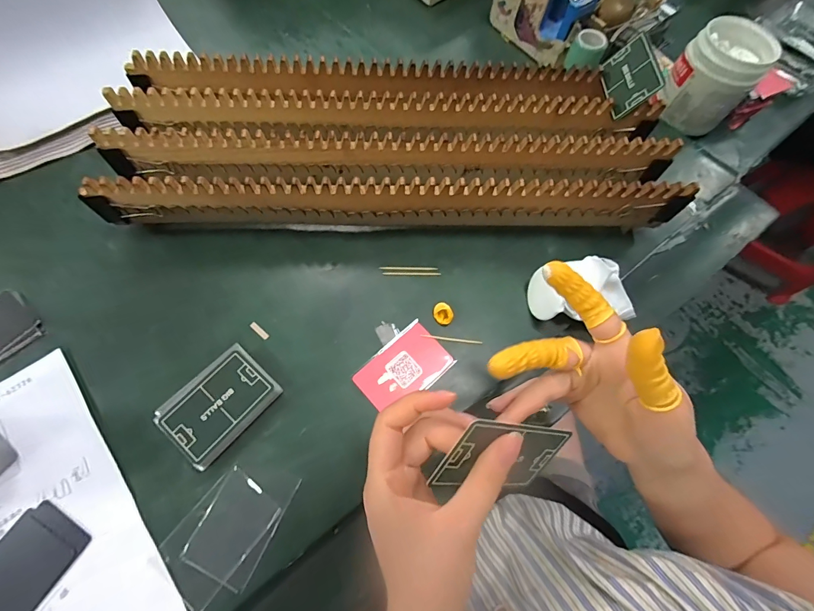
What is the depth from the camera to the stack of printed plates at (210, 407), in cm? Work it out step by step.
Opposite edges: (175, 445), (259, 364)
True span parallel to the image plane ≈ 10.2 cm
Span in pixels = √((259 - 175)² + (445 - 364)²) = 117 px
Focal length ≈ 370 px
Distance = focal length × true span / span in pixels = 370 × 10.2 / 117 = 32.3 cm
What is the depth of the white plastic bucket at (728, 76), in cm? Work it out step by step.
Opposite edges: (758, 24), (667, 124)
True span parallel to the image plane ≈ 17.5 cm
Span in pixels = √((758 - 667)² + (124 - 24)²) = 135 px
Distance = focal length × true span / span in pixels = 370 × 17.5 / 135 = 48.0 cm
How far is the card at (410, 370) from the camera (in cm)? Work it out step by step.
Opposite edges: (369, 401), (437, 340)
True span parallel to the image plane ≈ 8.8 cm
Span in pixels = √((437 - 369)² + (401 - 340)²) = 91 px
Distance = focal length × true span / span in pixels = 370 × 8.8 / 91 = 35.8 cm
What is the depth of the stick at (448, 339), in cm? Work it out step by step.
Opposite edges: (421, 335), (482, 344)
True span parallel to the image plane ≈ 6.1 cm
Span in pixels = √((482 - 421)² + (344 - 335)²) = 62 px
Distance = focal length × true span / span in pixels = 370 × 6.1 / 62 = 36.4 cm
